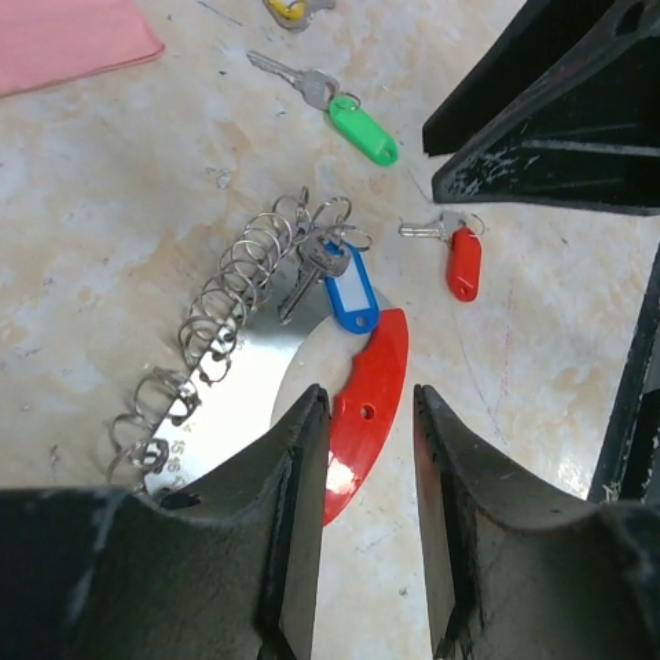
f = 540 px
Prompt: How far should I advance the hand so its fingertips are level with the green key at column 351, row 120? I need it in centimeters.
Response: 20.0 centimeters

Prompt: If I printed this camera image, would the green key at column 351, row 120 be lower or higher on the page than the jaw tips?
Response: higher

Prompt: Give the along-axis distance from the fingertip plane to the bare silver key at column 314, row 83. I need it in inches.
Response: 8.5 inches

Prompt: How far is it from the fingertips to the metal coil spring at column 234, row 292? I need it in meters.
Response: 0.109 meters

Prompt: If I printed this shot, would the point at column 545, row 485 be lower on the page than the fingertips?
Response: yes

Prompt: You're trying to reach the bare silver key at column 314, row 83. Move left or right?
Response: left

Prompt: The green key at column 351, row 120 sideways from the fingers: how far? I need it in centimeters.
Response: left by 1.3 centimeters

